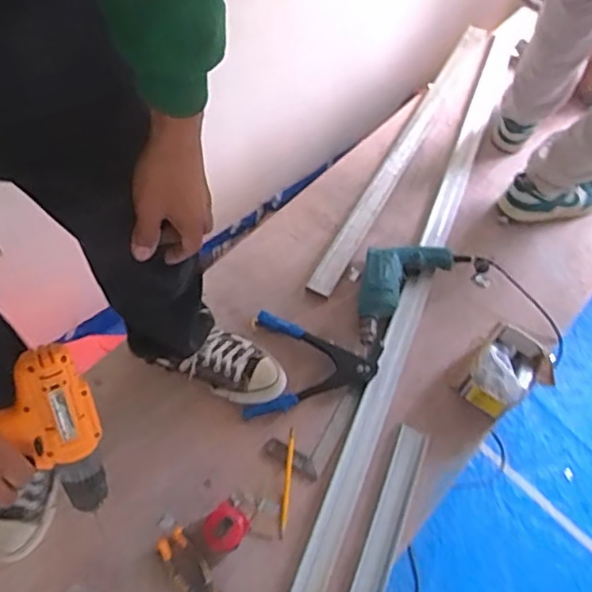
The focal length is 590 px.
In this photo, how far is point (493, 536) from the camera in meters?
1.578

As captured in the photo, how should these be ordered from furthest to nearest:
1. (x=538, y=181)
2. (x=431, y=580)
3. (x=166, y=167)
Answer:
(x=431, y=580), (x=538, y=181), (x=166, y=167)

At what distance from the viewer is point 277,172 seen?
2.048 m

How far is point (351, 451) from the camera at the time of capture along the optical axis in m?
0.995

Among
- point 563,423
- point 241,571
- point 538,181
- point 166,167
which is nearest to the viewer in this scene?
point 166,167

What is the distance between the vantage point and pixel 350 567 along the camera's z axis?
3.038ft

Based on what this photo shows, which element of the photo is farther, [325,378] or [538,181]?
[538,181]

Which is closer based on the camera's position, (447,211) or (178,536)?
(178,536)

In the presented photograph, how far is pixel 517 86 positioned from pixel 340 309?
2.068 feet

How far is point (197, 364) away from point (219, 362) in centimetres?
3.7

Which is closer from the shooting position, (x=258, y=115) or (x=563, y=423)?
(x=563, y=423)

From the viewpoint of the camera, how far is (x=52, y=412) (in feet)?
1.889

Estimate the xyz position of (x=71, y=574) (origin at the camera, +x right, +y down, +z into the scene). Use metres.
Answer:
(-0.339, 0.419, 0.894)

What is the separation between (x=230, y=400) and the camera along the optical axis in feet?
3.469

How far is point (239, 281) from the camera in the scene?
4.013 ft

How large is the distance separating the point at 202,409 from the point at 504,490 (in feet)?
3.234

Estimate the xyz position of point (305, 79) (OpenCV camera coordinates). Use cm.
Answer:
(3.4, -73.1, 200.6)

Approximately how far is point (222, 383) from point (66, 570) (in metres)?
0.368

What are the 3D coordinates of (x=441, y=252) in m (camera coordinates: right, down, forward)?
(0.286, -0.085, 1.165)

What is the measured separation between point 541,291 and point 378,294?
375 millimetres

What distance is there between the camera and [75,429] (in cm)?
58.6

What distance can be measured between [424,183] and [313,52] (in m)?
0.901

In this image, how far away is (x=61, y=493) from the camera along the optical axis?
0.947m
